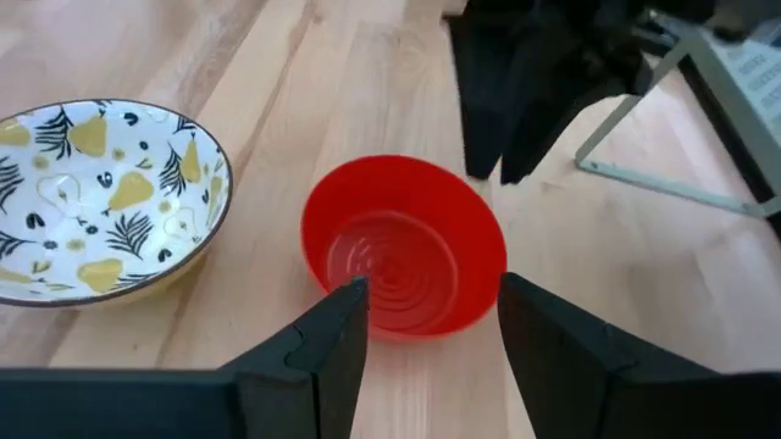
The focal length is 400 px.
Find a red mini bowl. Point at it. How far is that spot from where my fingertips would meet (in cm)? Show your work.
Where the fingertips would meet: pixel (430, 289), depth ~ 10.9 cm
Red mini bowl: pixel (403, 259), depth ~ 25.9 cm
Forward = object depth - fingertip depth = 25.9 - 10.9 = 15.0 cm
Right of the fingertips ~ -0.3 cm
Down from the fingertips ~ 0.5 cm
Straight-line distance = sqrt(forward**2 + right**2 + down**2) = sqrt(15.0**2 + (-0.3)**2 + 0.5**2) = 15.0 cm
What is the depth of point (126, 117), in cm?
21.5
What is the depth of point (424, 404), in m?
0.216
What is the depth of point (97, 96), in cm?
28.1
